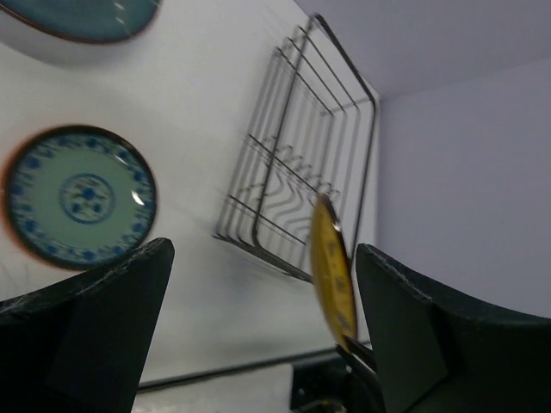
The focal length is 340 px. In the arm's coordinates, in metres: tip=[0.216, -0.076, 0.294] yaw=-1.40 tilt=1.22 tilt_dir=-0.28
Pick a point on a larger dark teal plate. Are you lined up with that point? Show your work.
Larger dark teal plate: at (75, 21)
Where the gripper would land if it went straight down: (57, 248)
Offset right in the image ≈ -0.012 m (as if seen from straight overhead; perspective puts the point's pixel right of the landing spot)
Offset up in the image ≈ 0.216 m
Image right, in the arm's axes = (cos(yaw), sin(yaw)) = (cos(-1.40), sin(-1.40)) = (0.170, -0.985)
Image up, in the arm's axes = (-sin(yaw), cos(yaw)) = (0.985, 0.170)
Move = offset right * image right + offset up * image up = -0.012 * (0.170, -0.985) + 0.216 * (0.985, 0.170) = (0.211, 0.049) m
Target = tip + move = (0.216, -0.076) + (0.211, 0.049) = (0.427, -0.027) m
Distance to move = sqrt(0.211^2 + 0.049^2) = 0.217 m
Lined up (within 0.02 m)? 0.217 >= 0.02, so no
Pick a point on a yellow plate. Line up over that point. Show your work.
Yellow plate: at (331, 277)
Where the gripper would land if it went straight down: (57, 248)
Offset right in the image ≈ 0.144 m
Offset up in the image ≈ -0.023 m
Image right, in the arm's axes = (cos(yaw), sin(yaw)) = (cos(-1.40), sin(-1.40)) = (0.170, -0.985)
Image up, in the arm's axes = (-sin(yaw), cos(yaw)) = (0.985, 0.170)
Move = offset right * image right + offset up * image up = 0.144 * (0.170, -0.985) + (-0.023) * (0.985, 0.170) = (0.002, -0.146) m
Target = tip + move = (0.216, -0.076) + (0.002, -0.146) = (0.218, -0.222) m
Distance to move = sqrt(0.002^2 + (-0.146)^2) = 0.146 m
Lined up before the move (within 0.02 m)? 0.146 >= 0.02, so no
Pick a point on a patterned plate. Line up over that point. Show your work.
Patterned plate: at (81, 191)
Where the gripper would land if it went straight down: (57, 248)
Offset right in the image ≈ 0.019 m
Offset up in the image ≈ 0.060 m
Image right, in the arm's axes = (cos(yaw), sin(yaw)) = (cos(-1.40), sin(-1.40)) = (0.170, -0.985)
Image up, in the arm's axes = (-sin(yaw), cos(yaw)) = (0.985, 0.170)
Move = offset right * image right + offset up * image up = 0.019 * (0.170, -0.985) + 0.060 * (0.985, 0.170) = (0.062, -0.009) m
Target = tip + move = (0.216, -0.076) + (0.062, -0.009) = (0.278, -0.085) m
Distance to move = sqrt(0.062^2 + (-0.009)^2) = 0.063 m
Lined up before the move (within 0.02 m)? 0.063 >= 0.02, so no
